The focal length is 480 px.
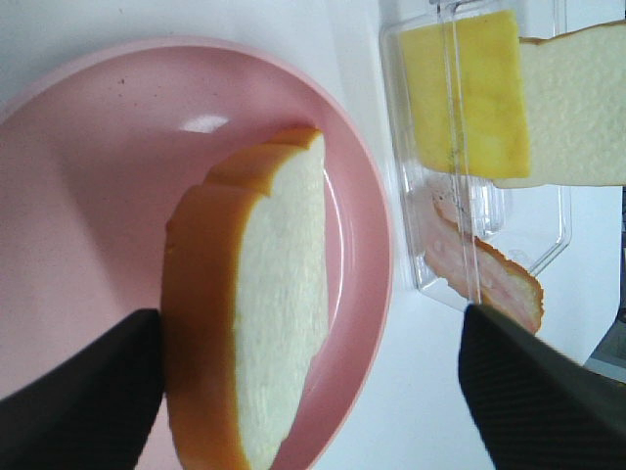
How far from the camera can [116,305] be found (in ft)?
0.640

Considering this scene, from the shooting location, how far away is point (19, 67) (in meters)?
0.168

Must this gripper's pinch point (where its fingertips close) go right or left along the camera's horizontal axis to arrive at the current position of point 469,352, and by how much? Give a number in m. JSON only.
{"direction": "right", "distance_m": 0.038}

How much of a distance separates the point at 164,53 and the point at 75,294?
95mm

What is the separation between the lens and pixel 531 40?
321 millimetres

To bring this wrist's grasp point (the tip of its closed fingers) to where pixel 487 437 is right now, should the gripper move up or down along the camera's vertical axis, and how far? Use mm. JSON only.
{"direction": "down", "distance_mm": 17}

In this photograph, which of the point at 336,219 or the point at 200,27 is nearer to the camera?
the point at 200,27

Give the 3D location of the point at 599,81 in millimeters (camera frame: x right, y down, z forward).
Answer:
(178, -81, 301)

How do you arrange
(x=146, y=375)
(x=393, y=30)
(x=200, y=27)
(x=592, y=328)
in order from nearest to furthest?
(x=146, y=375) → (x=200, y=27) → (x=393, y=30) → (x=592, y=328)

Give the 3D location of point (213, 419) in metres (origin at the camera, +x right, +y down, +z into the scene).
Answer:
(-0.022, 0.046, 0.108)

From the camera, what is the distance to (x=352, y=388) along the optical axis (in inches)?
10.22

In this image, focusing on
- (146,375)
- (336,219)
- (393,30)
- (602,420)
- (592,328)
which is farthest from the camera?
(592,328)

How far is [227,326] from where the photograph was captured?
10.5 centimetres

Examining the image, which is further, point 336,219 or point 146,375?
point 336,219

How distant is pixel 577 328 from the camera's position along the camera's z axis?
0.549 meters

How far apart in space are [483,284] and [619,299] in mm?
467

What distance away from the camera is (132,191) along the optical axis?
0.192 meters

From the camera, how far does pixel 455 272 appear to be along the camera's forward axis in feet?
0.980

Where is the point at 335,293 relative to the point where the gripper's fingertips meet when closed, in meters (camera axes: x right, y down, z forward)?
(0.014, 0.013, 0.150)

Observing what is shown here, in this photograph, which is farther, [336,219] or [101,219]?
[336,219]

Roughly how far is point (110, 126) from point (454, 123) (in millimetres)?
172

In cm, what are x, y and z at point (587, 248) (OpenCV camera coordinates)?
(30.6, 3.8, 54.1)

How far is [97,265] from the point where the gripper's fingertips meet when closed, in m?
0.107

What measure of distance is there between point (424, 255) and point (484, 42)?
14.2cm

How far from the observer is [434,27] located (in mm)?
250

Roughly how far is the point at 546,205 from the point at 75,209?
0.339 meters

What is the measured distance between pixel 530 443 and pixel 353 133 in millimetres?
163
